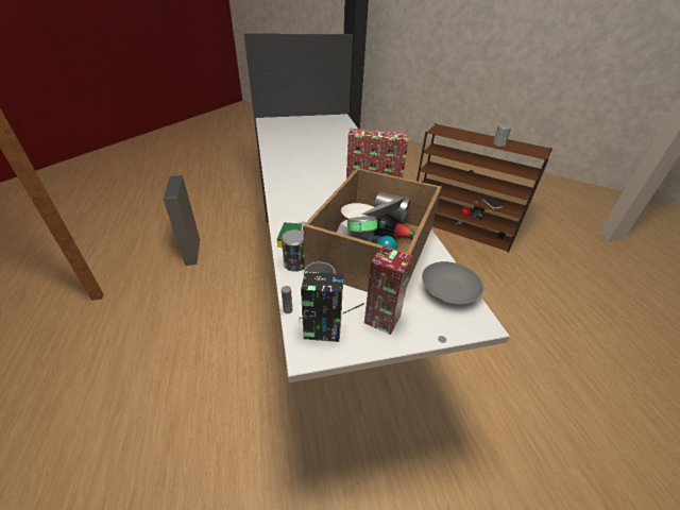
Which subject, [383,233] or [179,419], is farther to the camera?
[179,419]

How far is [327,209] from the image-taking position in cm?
107.5

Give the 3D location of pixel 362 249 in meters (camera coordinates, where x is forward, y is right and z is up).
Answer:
(0.926, 0.060, 0.015)

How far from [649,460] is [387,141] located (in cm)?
160.8

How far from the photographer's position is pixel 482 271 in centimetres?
223.9

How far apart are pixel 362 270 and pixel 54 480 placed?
1373 mm

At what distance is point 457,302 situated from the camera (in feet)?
3.219

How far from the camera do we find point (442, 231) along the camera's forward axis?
257.1 centimetres

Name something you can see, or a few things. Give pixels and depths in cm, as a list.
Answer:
- box (387,288): 81.1 cm
- bowl (453,283): 104.9 cm
- can (361,224): 98.2 cm

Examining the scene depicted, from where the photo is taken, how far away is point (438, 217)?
2.699m

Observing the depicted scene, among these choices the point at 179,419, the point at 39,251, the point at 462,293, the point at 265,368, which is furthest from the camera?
the point at 39,251

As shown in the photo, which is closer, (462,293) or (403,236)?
(462,293)

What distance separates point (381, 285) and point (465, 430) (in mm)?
1014

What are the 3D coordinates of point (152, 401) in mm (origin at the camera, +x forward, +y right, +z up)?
(1516, -805, -627)

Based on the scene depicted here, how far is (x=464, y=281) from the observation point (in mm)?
1049

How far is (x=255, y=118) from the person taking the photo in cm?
212.2

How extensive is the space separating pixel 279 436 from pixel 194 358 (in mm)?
572

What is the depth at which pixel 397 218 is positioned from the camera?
117.2 cm
